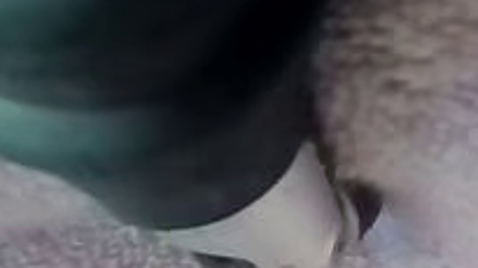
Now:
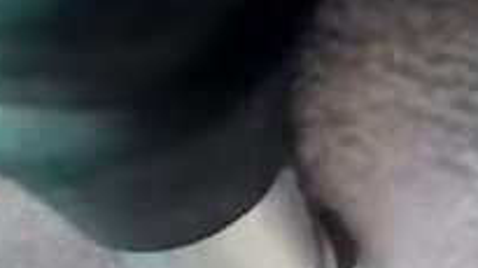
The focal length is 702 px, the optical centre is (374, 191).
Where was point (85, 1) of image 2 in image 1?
on the gripper
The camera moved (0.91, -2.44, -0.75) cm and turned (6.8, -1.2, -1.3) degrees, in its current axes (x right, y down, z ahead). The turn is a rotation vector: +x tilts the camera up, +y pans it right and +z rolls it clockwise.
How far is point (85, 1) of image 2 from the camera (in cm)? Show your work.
In image 1: it moves with the camera, so can't triangulate
Estimated depth ≈ 5.1 cm
